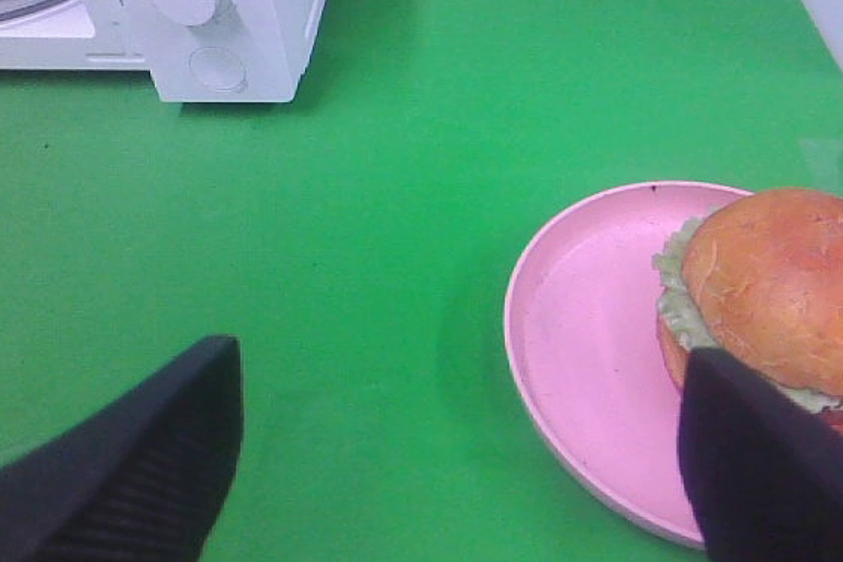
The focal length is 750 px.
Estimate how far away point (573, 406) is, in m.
0.382
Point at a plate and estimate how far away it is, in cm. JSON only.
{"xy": [600, 397], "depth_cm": 38.5}
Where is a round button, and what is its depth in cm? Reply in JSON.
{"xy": [217, 66], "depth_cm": 49.3}
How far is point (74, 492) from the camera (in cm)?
7.2
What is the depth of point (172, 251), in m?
0.455
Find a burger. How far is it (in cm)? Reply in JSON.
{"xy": [791, 278], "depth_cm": 32.2}
